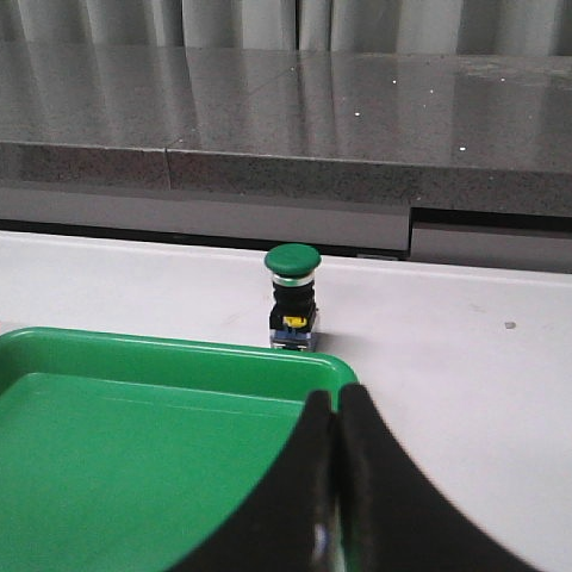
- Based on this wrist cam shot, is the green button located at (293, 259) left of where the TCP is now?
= yes
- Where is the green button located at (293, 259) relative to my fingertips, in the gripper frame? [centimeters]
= left 3.0 / down 5.9 / forward 27.4
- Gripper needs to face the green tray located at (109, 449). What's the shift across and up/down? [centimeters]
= left 13.4 / down 14.7
